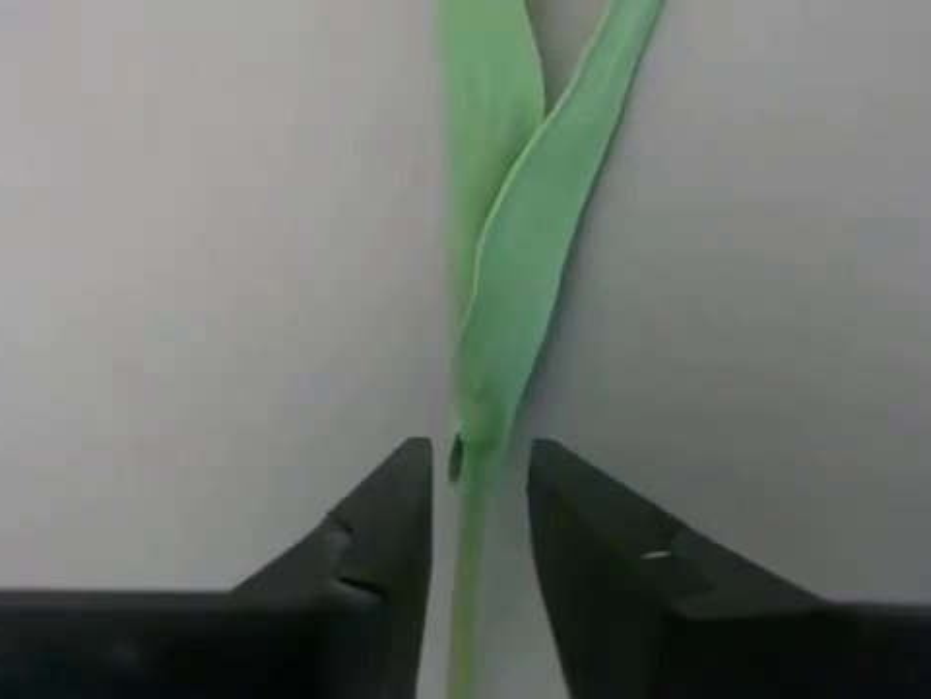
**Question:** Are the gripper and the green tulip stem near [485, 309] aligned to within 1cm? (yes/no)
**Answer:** no

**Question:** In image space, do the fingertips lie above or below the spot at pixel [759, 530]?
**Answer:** above

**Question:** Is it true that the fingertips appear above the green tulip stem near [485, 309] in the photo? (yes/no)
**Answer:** no

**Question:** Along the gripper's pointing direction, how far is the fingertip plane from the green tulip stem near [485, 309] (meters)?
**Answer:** 0.013m

